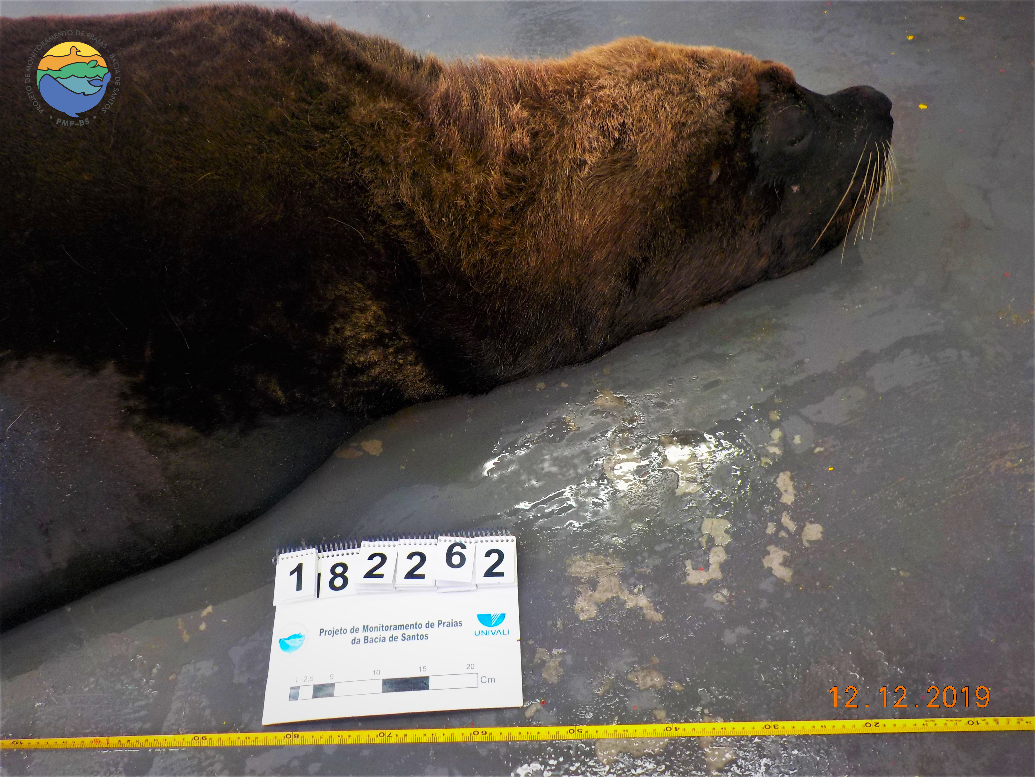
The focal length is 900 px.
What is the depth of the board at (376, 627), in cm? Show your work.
Edge pixels: (271, 636), (519, 617)
Real span ≈ 27.8 cm
Apparent span = √((519 - 271)² + (636 - 617)²) = 249 px
Distance from the camera = focal length × real span / apparent span = 900 × 27.8 / 249 = 100.5 cm
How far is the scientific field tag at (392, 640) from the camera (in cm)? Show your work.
Edge pixels: (271, 635), (519, 617)
Real span ≈ 27.7 cm
Apparent span = √((519 - 271)² + (635 - 617)²) = 249 px
Distance from the camera = focal length × real span / apparent span = 900 × 27.7 / 249 = 100.1 cm
